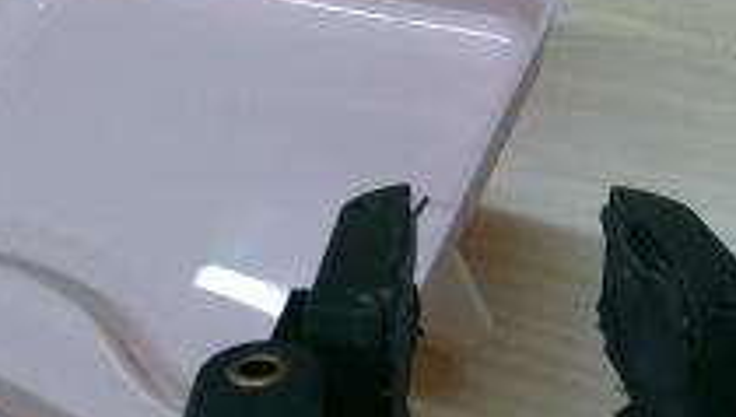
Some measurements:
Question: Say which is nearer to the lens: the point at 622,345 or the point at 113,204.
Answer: The point at 622,345

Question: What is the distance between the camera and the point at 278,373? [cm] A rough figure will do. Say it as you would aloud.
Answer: Seven centimetres

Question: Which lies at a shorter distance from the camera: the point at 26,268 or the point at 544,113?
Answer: The point at 26,268

